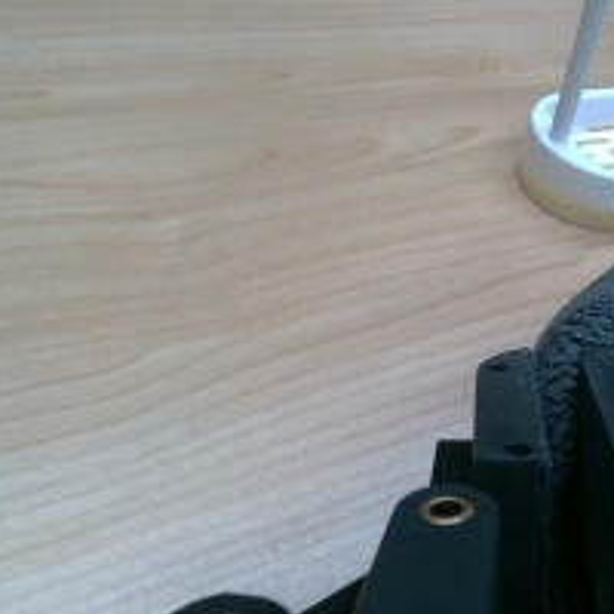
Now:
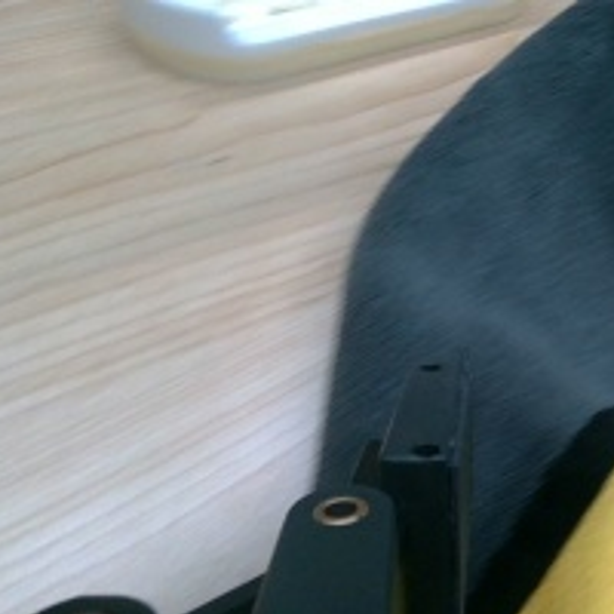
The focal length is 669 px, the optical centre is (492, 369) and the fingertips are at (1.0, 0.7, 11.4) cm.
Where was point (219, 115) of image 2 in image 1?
[600, 255]
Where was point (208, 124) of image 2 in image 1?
[594, 262]
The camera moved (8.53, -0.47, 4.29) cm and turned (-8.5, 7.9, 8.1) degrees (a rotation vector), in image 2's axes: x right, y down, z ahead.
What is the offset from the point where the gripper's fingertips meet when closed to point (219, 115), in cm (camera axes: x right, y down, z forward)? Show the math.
Same point in image 1: (600, 255)
Lens distortion: small
Without the rotation = (600, 255) rotated by (8.5, -7.9, -8.1) degrees = (485, 143)
Shift in x = 485 - 219 = 266 px
Pixels from centre = 485 - 492 = -7 px
Depth = (focal length * move right - pixels from centre * move ahead) / shift = (669 * 8.53 - (-7) * 4.29) / 266 = (5706.57 - (-30.03)) / 266 = 5736.6 / 266 = 21.6 cm
Right of the camera = (x - centre x) * depth / focal length = (219 - 492) * 21.6 / 669 = -8.8 cm
Down from the camera = (y - centre y) * depth / focal length = (115 - 369) * 21.6 / 669 = -8.2 cm
From the fingertips = (right, down, depth) - fingertips = (-8.8, -8.2, 21.6) - (1.0, 0.7, 11.4) = (-9.8, -8.9, 10.2) cm
Between the fingers? no
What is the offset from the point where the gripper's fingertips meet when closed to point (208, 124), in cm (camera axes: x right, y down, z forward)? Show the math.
Same point in image 1: (594, 262)
Lens distortion: small
Without the rotation = (594, 262) rotated by (8.5, -7.9, -8.1) degrees = (480, 151)
Shift in x = 480 - 208 = 272 px
Pixels from centre = 480 - 492 = -12 px
Depth = (focal length * move right - pixels from centre * move ahead) / shift = (669 * 8.53 - (-12) * 4.29) / 272 = (5706.57 - (-51.48)) / 272 = 5758.05 / 272 = 21.2 cm
Right of the camera = (x - centre x) * depth / focal length = (208 - 492) * 21.2 / 669 = -9.0 cm
Down from the camera = (y - centre y) * depth / focal length = (124 - 369) * 21.2 / 669 = -7.8 cm
From the fingertips = (right, down, depth) - fingertips = (-9.0, -7.8, 21.2) - (1.0, 0.7, 11.4) = (-10.0, -8.5, 9.8) cm
Between the fingers? no
